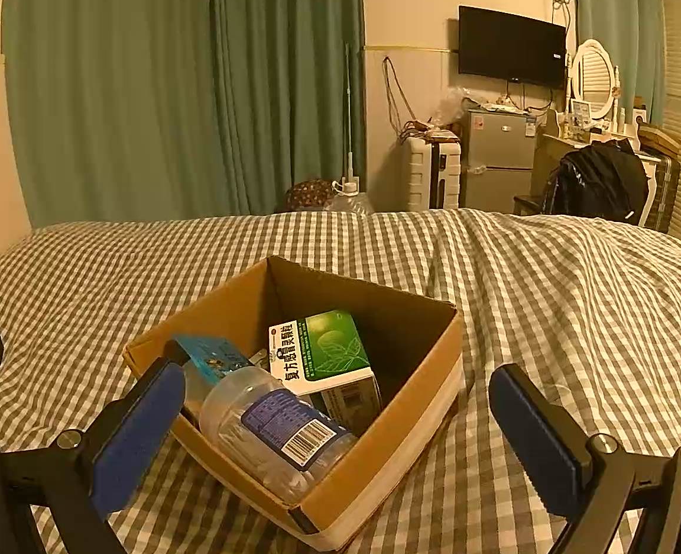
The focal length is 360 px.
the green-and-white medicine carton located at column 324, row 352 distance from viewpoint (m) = 0.274
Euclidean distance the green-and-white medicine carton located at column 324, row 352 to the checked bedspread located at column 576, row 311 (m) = 0.231
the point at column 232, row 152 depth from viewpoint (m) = 2.132
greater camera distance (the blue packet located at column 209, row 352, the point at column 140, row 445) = blue packet located at column 209, row 352
